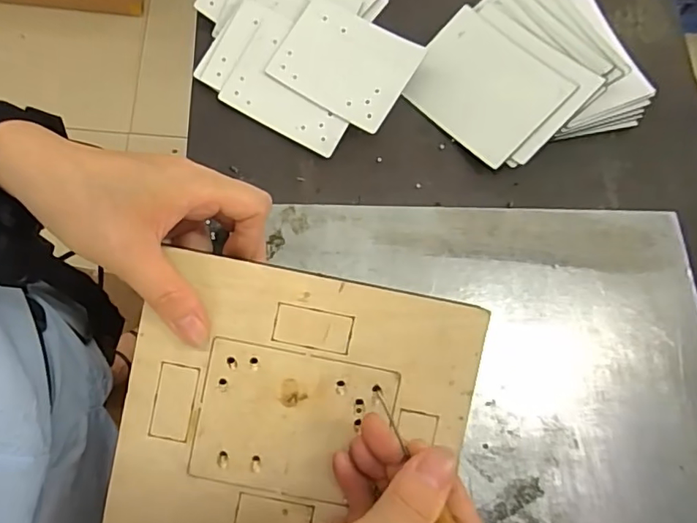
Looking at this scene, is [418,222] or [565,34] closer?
[418,222]

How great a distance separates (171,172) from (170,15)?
1.64m

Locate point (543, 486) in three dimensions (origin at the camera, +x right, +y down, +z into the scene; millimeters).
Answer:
(113, 136, 352)

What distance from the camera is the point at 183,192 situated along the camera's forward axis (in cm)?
25.0

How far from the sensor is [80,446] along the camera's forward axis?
1.116ft

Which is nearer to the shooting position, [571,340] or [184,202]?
[184,202]

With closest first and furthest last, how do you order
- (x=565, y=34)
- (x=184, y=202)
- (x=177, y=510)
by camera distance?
1. (x=184, y=202)
2. (x=177, y=510)
3. (x=565, y=34)

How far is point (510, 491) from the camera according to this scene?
1.137 ft

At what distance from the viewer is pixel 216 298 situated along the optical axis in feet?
0.90

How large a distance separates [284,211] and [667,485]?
29.1 cm

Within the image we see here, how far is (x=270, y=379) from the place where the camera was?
0.28 meters

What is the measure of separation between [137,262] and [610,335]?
31.1cm

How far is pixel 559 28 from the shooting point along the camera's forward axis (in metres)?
0.45

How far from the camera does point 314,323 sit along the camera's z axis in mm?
283

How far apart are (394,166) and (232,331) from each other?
20.8cm

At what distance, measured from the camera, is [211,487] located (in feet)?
0.92

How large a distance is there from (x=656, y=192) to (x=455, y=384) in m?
0.27

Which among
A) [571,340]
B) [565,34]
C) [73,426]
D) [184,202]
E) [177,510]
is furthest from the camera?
[565,34]

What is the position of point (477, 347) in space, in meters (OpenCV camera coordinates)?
(0.064, 0.045, 0.298)

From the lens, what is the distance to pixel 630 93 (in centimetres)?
45.8

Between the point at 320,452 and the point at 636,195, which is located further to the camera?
the point at 636,195

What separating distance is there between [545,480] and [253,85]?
0.34 meters

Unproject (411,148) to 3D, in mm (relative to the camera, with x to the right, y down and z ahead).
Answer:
(46, -90, 432)
